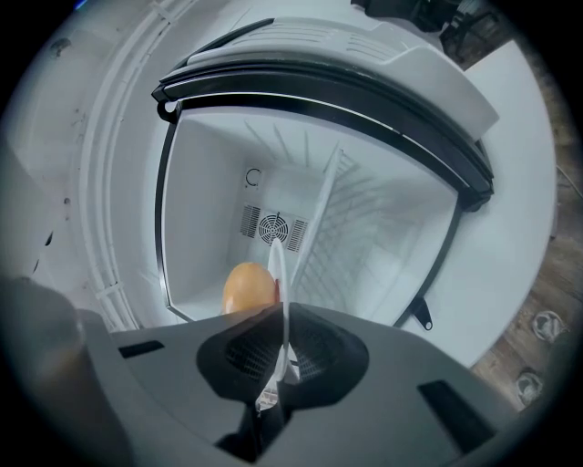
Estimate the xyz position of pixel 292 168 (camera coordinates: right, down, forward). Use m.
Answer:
(0.010, -0.161, 0.318)

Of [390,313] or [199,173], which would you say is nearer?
[390,313]

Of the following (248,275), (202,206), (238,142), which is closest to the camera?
(248,275)

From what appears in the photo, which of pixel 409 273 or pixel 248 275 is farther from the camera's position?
pixel 409 273

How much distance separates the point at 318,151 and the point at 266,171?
0.182 m

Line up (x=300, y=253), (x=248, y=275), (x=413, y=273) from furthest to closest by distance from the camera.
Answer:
(x=300, y=253) → (x=413, y=273) → (x=248, y=275)

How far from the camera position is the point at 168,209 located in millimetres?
177

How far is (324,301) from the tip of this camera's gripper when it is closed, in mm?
350

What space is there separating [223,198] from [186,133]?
0.564 feet

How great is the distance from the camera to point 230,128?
168 mm

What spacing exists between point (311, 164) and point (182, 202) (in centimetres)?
25.3

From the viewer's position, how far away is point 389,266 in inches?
8.76

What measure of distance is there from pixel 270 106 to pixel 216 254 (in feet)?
1.180

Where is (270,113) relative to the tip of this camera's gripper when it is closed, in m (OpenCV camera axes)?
(-0.014, -0.187, 0.017)

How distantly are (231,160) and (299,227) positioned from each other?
0.757 ft

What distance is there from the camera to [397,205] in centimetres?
24.1

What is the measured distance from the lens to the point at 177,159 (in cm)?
16.0

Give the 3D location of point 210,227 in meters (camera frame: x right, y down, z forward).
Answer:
(-0.185, -0.016, 0.303)

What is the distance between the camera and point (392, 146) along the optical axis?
0.113 metres

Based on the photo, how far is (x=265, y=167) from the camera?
13.04 inches

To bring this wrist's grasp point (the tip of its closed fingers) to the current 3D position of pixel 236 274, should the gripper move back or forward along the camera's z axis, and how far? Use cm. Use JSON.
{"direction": "forward", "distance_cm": 3.2}

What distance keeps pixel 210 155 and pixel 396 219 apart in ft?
1.264

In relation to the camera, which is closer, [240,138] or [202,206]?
[240,138]

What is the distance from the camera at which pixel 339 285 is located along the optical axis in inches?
14.96

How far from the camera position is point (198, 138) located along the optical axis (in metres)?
0.174

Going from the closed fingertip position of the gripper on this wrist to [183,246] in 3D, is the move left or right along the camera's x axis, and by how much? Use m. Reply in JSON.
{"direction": "left", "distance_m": 0.200}

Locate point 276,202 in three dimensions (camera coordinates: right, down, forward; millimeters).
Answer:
(-32, -81, 351)
